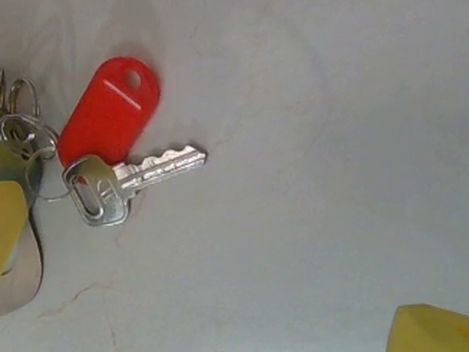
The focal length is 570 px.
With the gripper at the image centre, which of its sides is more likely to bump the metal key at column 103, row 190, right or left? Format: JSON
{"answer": "left"}
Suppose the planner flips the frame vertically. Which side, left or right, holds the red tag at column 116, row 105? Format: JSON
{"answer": "left"}
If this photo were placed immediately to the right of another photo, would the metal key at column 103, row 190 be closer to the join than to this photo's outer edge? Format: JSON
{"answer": "yes"}
